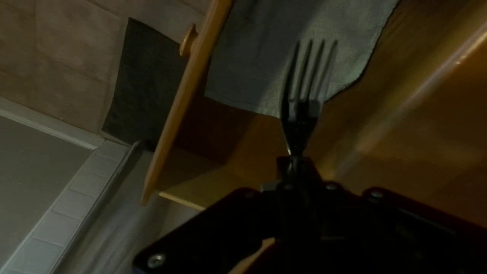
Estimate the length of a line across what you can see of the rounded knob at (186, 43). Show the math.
True size ~ 4.4 cm
Opposite edges: (182, 56), (195, 24)
Size in pixels = sqrt((195 - 182)**2 + (56 - 24)**2) = 35 px
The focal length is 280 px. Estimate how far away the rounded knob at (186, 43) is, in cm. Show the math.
Distance = focal length * true size / size in pixels = 280 * 4.4 / 35 = 35.2 cm
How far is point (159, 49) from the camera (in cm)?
110.6
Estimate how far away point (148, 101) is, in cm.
125.6
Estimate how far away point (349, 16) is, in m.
0.392
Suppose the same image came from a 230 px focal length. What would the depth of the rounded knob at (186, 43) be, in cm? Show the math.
Distance = focal length * true size / size in pixels = 230 * 4.4 / 35 = 28.9 cm
